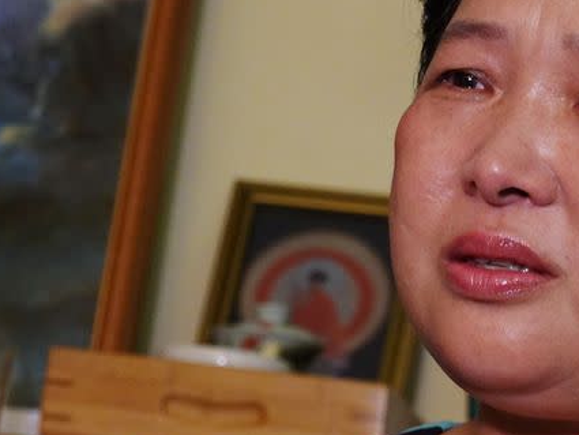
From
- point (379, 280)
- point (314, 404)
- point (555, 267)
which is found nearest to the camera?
point (555, 267)

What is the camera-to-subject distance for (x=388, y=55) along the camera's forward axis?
2541 millimetres

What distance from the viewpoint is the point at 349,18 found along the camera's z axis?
2.56m

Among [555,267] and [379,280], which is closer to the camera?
[555,267]

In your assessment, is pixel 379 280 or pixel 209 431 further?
pixel 379 280

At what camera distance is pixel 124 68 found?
2.53 m

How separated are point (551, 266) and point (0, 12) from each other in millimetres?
1715

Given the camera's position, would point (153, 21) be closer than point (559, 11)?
No

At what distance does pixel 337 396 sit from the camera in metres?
1.99

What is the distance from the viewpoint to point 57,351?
2.07 m

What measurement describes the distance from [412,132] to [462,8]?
0.11m

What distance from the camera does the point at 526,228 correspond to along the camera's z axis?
1.06 m

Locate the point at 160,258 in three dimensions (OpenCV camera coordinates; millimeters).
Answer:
(-212, 67, 2580)

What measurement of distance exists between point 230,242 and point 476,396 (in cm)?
138

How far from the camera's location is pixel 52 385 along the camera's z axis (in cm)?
209

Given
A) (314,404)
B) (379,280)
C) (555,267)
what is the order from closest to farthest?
1. (555,267)
2. (314,404)
3. (379,280)

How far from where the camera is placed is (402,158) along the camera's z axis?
119cm

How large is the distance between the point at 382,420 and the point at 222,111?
79cm

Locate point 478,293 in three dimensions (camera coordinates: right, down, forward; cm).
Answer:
(13, 5, 108)

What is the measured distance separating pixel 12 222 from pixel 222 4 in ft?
1.64

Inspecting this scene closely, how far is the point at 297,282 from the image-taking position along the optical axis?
243 cm

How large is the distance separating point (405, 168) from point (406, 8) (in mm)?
1366

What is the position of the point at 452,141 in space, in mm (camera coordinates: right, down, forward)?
(121, -57, 1153)
